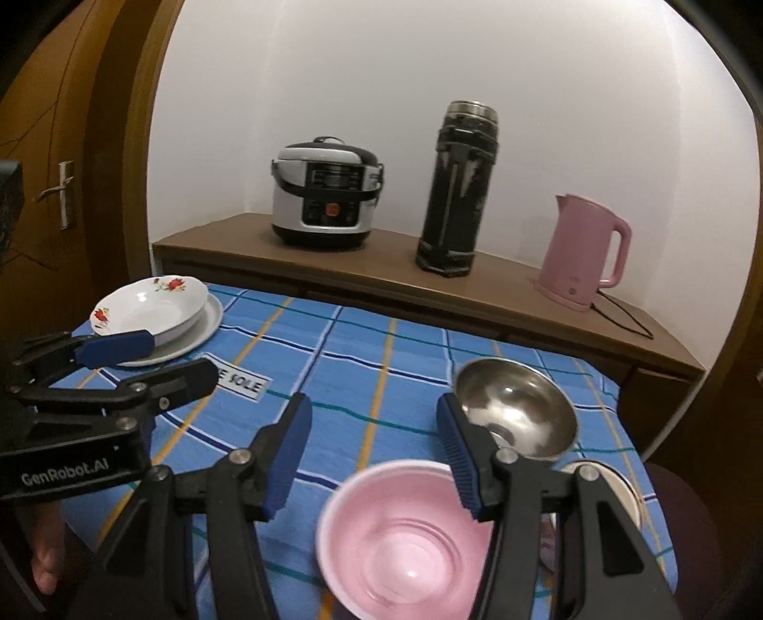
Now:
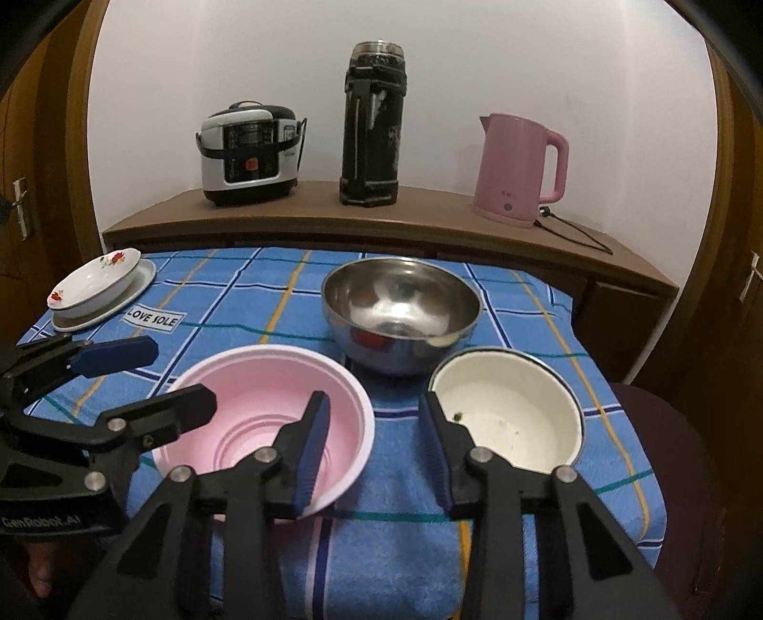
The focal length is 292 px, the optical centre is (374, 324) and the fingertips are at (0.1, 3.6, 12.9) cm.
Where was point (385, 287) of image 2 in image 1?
[494, 389]
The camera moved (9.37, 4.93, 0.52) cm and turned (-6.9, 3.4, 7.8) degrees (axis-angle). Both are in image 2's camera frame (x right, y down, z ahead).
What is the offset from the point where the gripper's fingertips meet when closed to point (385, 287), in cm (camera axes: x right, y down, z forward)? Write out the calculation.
Match in image 1: (494, 389)
Lens distortion: too large to triangulate
Estimated depth: about 27.0 cm
Right of the camera = (x - centre x) * depth / focal length = (385 - 374) * 27.0 / 292 = 1.0 cm
Down from the camera = (y - centre y) * depth / focal length = (287 - 324) * 27.0 / 292 = -3.4 cm
From the fingertips = (right, down, depth) - fingertips = (1.0, -3.4, 27.0) - (0.1, 3.6, 12.9) = (0.9, -7.0, 14.1) cm
Between the fingers? no
